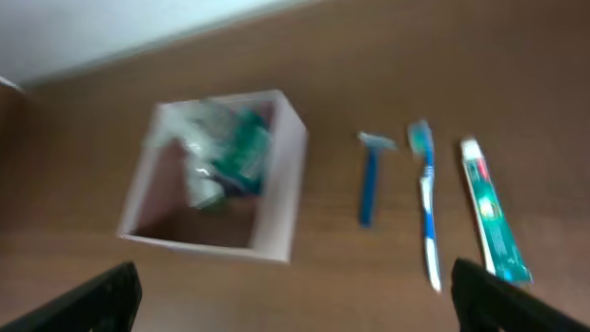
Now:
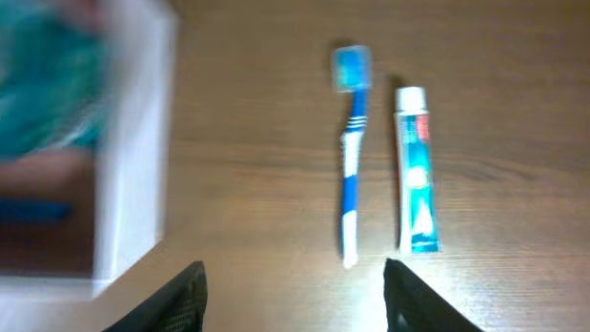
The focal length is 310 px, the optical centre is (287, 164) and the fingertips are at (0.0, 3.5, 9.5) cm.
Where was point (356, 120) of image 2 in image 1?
[428, 169]
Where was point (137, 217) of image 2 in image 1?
[280, 224]
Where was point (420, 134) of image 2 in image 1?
[482, 172]
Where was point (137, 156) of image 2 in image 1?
[282, 189]
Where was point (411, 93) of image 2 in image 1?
[469, 144]
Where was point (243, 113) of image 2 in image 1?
[349, 174]
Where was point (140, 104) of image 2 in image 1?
[286, 160]
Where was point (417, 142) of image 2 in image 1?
[480, 179]
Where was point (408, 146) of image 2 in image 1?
[474, 182]
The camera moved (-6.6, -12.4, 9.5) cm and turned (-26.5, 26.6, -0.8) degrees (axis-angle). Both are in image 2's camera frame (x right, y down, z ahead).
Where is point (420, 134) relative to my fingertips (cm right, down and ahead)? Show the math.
In image 1: (482, 172)
Lens distortion: small
Without the rotation = (482, 172) rotated by (26.5, -26.6, 0.8) degrees = (325, 30)
Parallax in y = 30 - 134 = -104 px
Pixels from centre = 30 - 164 = -134 px
Depth = (focal length × move down - pixels from centre × move ahead) / parallax = (310 × (-12.4) - (-134) × 9.5) / (-104) = (-3844 - (-1273)) / (-104) = -2571 / (-104) = 24.7 cm
Right of the camera = (x - centre x) × depth / focal length = (420 - 287) × 24.7 / 310 = 10.6 cm
Down from the camera = (y - centre y) × depth / focal length = (134 - 164) × 24.7 / 310 = -2.4 cm
Offset = (right, down, depth) - fingertips = (10.6, -2.4, 24.7) - (0.0, 3.5, 9.5) = (10.6, -5.9, 15.2) cm
Between the fingers? no
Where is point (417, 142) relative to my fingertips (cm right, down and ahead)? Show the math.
In image 1: (480, 179)
Lens distortion: small
Without the rotation = (480, 179) rotated by (26.5, -26.6, 0.8) degrees = (322, 36)
Parallax in y = 36 - 142 = -106 px
Pixels from centre = 36 - 164 = -128 px
Depth = (focal length × move down - pixels from centre × move ahead) / parallax = (310 × (-12.4) - (-128) × 9.5) / (-106) = (-3844 - (-1216)) / (-106) = -2628 / (-106) = 24.8 cm
Right of the camera = (x - centre x) × depth / focal length = (417 - 287) × 24.8 / 310 = 10.4 cm
Down from the camera = (y - centre y) × depth / focal length = (142 - 164) × 24.8 / 310 = -1.8 cm
Offset = (right, down, depth) - fingertips = (10.4, -1.8, 24.8) - (0.0, 3.5, 9.5) = (10.4, -5.3, 15.3) cm
Between the fingers? no
